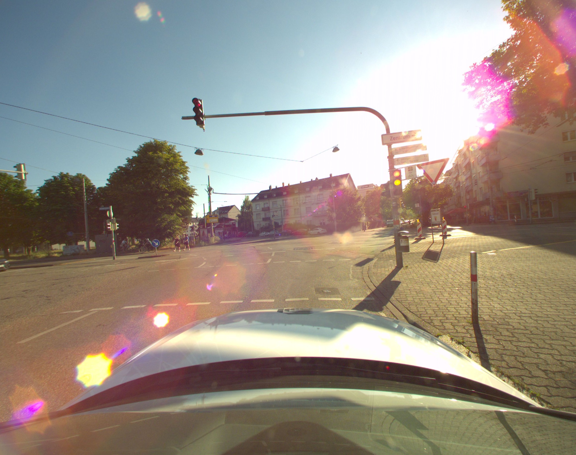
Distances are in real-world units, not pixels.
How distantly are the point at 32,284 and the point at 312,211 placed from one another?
63.6 metres

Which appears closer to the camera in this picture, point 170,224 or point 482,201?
point 170,224

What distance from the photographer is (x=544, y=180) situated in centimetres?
2955

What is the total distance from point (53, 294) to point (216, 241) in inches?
1025

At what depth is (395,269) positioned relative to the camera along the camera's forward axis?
668 centimetres

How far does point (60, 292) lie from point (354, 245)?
1384 centimetres

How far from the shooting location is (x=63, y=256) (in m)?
28.8

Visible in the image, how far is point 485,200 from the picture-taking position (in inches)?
1243

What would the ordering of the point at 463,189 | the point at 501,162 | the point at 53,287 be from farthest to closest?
1. the point at 463,189
2. the point at 501,162
3. the point at 53,287

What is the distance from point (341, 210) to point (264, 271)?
42992mm

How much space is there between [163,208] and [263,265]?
29.1 m

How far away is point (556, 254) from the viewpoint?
6.39m

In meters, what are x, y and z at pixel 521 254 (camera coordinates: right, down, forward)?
(7.26, 0.89, 6.81)

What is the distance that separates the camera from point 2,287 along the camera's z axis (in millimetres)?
9005

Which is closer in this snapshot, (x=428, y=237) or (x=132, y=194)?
(x=428, y=237)

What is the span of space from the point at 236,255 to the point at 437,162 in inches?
414

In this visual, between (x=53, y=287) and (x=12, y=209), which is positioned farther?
(x=12, y=209)

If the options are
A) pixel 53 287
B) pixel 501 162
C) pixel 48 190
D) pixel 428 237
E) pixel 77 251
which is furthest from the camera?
pixel 48 190

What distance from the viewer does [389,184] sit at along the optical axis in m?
7.26

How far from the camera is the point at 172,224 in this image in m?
31.3

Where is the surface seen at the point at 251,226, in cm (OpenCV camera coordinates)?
(-1444, 9, 7673)

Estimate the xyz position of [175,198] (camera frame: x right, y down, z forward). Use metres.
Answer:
(-16.25, -3.83, 29.97)

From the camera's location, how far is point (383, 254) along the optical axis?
9418mm
